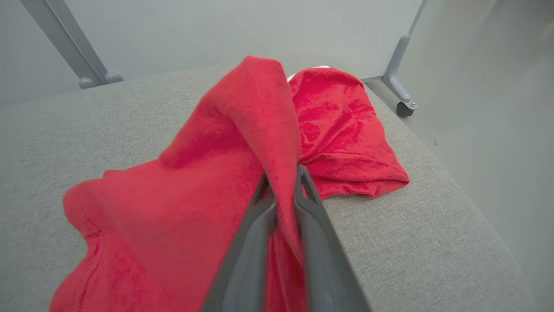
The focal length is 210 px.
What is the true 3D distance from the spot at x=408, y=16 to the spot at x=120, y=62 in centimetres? 91.4 cm
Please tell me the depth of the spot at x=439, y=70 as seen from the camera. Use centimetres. 131.4 cm
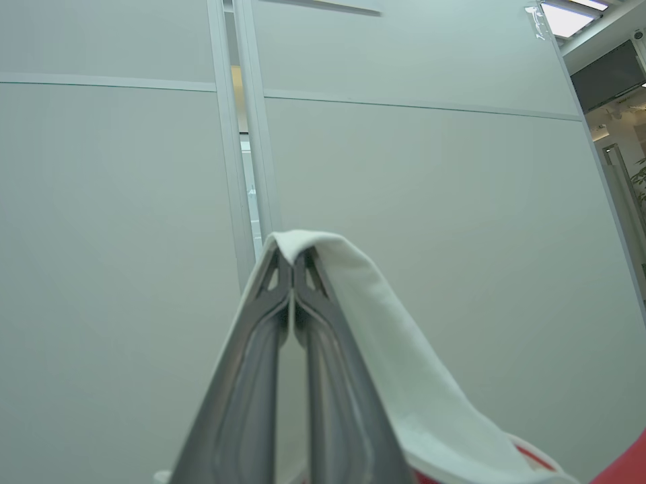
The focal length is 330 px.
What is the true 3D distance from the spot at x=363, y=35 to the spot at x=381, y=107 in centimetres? 16.3 cm
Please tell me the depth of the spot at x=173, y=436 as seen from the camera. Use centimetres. 39.5 cm
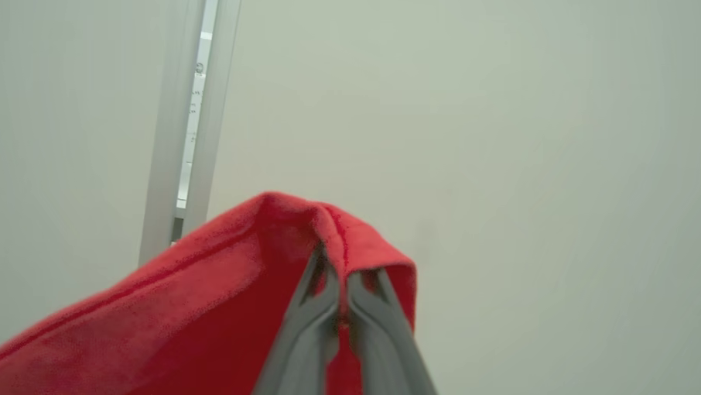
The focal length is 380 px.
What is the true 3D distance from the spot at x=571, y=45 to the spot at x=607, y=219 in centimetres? 28.1 cm
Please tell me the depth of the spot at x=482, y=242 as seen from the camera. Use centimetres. 59.9 cm
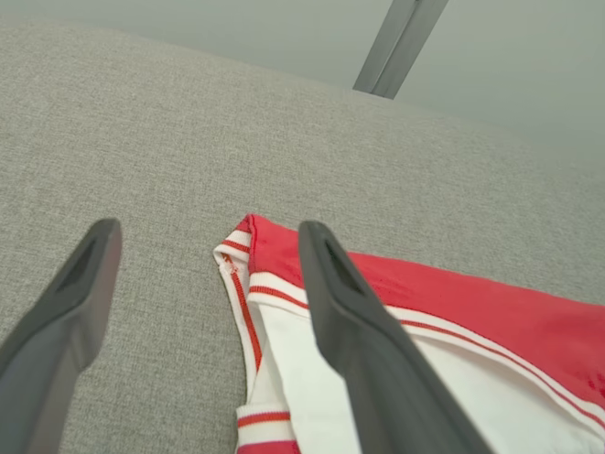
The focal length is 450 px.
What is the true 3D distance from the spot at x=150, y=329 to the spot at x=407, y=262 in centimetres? 14.5 cm
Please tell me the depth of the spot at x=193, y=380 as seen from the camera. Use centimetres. 18.8 cm
